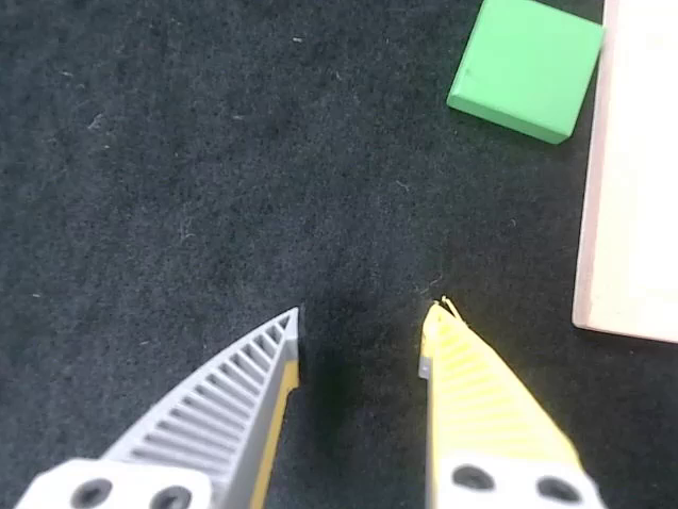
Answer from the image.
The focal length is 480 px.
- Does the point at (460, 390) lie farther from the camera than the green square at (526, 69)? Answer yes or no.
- no
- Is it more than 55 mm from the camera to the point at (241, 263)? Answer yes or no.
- yes
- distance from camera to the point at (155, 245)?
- 136 mm
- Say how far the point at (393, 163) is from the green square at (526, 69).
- 44 mm
